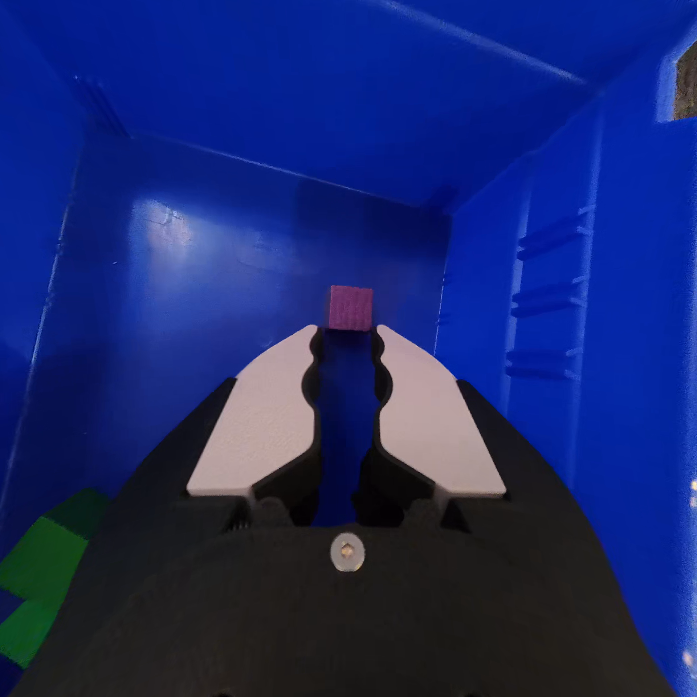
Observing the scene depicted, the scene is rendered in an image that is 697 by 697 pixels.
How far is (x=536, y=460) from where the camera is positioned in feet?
0.229

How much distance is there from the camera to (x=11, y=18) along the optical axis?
0.317 feet

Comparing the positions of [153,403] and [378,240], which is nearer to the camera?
[153,403]

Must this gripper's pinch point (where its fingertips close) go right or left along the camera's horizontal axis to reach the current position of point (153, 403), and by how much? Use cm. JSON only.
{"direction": "left", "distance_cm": 8.9}

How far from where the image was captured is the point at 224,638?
0.133 feet

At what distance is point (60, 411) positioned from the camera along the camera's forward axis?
12.6cm

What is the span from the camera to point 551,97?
0.101 meters

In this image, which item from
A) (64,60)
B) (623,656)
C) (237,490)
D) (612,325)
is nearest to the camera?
(623,656)

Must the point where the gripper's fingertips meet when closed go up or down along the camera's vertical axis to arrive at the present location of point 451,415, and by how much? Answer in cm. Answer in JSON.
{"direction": "down", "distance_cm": 2.7}

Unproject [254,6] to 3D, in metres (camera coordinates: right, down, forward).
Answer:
(-0.028, -0.101, 0.086)

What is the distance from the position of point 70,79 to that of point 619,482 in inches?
9.09

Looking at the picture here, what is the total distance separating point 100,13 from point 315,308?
12.0 centimetres

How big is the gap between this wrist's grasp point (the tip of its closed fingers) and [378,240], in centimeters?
5.5

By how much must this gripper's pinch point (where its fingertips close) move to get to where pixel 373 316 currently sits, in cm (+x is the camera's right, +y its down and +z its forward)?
(1.4, -0.9, 1.3)

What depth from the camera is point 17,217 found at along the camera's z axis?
0.359 ft

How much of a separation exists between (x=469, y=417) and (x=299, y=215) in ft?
0.416

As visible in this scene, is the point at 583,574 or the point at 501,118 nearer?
the point at 583,574

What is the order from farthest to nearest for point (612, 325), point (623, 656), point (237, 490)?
point (612, 325), point (237, 490), point (623, 656)

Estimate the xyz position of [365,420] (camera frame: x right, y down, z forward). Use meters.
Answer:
(0.009, 0.038, 0.154)

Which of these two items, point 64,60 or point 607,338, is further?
point 64,60

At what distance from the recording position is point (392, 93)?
0.106 metres

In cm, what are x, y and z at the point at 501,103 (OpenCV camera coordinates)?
(5.5, -8.8, 10.5)

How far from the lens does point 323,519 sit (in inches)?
5.80

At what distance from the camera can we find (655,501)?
6.9cm

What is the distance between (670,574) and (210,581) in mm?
96

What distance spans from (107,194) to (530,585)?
0.195m
